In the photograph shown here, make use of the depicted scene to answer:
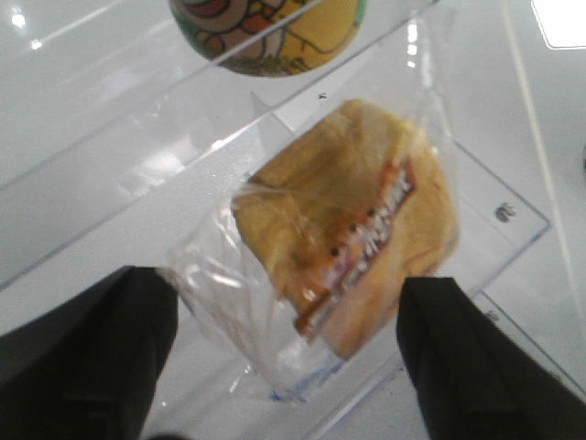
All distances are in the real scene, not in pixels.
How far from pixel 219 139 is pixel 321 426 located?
0.719ft

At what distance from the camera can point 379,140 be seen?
0.506ft

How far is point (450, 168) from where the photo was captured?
1.138ft

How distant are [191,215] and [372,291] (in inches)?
8.19

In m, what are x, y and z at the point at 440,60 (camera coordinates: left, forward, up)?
(-0.129, 0.396, 0.122)

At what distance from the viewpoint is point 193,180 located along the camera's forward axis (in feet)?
1.13

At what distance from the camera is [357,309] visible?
0.492ft

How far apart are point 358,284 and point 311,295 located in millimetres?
18

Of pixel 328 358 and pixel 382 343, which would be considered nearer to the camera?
pixel 328 358

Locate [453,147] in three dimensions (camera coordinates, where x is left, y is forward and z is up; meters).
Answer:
(-0.126, 0.356, 0.041)

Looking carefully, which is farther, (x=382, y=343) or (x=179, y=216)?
(x=179, y=216)

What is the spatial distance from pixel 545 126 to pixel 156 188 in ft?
1.02

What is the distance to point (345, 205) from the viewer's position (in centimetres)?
14.2

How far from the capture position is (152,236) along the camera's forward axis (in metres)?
0.32

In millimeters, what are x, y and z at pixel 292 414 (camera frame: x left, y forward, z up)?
(1, 270, -128)

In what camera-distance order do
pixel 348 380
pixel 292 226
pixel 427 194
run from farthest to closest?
pixel 348 380, pixel 427 194, pixel 292 226

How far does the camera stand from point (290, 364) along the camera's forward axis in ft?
0.54

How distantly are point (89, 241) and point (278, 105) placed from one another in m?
0.18

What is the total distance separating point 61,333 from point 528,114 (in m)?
0.38

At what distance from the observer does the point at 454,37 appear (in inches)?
16.11

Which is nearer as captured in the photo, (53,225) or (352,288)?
(352,288)

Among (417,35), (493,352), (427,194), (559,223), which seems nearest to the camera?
(493,352)

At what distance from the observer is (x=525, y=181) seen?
34.1cm
